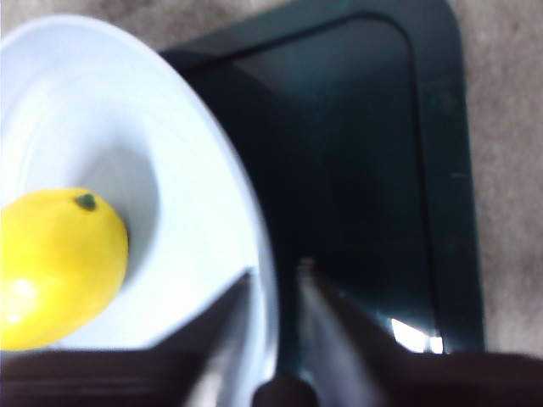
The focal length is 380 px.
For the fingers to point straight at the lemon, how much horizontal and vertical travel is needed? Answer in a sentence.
Shift it 7.8 cm to the left and 0.6 cm up.
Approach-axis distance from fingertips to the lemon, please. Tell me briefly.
1.0 cm from the fingertips.
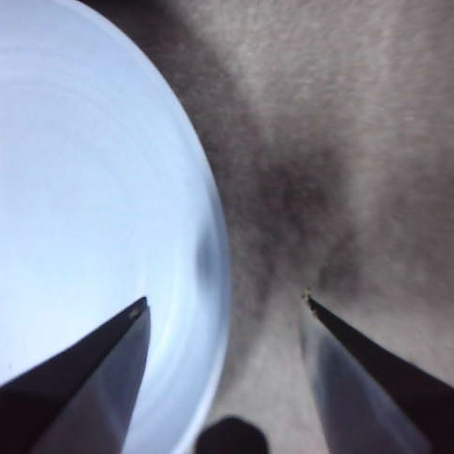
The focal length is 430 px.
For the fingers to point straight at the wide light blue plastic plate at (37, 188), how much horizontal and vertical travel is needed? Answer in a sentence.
Shift it 7.6 cm to the left and 2.4 cm up.
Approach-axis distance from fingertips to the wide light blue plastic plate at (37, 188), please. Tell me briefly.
6.0 cm from the fingertips.
